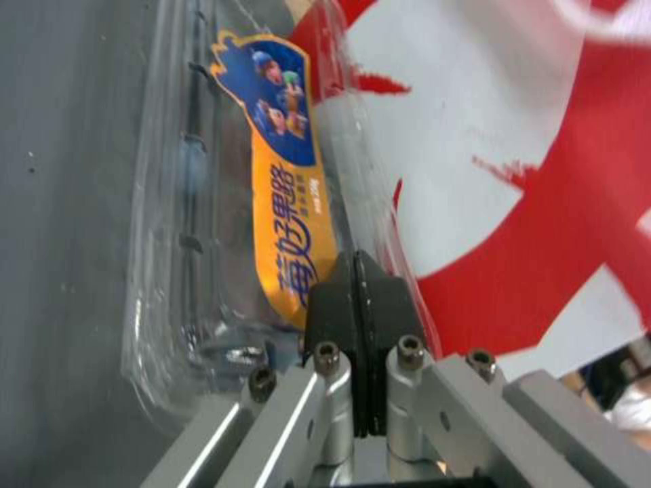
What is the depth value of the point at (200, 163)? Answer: 6.3 inches
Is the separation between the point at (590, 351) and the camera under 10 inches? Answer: yes
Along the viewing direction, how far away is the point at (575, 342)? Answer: 6.9 inches
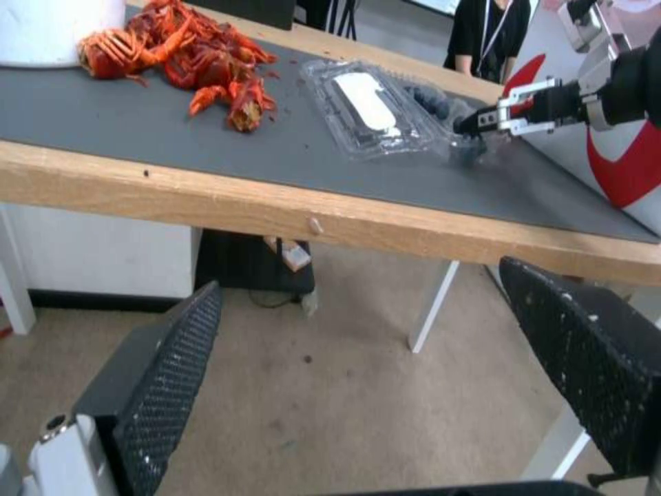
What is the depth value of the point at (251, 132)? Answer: 12.2 inches
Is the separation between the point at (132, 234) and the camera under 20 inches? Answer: no
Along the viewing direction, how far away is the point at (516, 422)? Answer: 46.6 inches
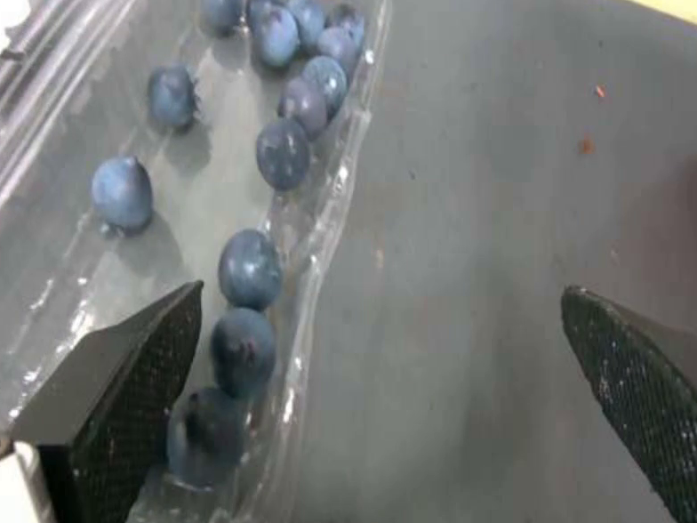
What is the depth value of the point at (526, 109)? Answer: 8.4 inches
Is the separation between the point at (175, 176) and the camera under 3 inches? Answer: no
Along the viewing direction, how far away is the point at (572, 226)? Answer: 7.1 inches
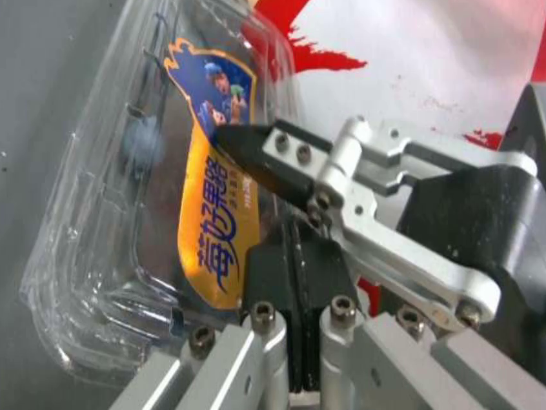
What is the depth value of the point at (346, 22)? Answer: 9.2 inches
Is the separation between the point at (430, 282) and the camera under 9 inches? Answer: yes
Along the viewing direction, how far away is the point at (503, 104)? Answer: 6.7 inches
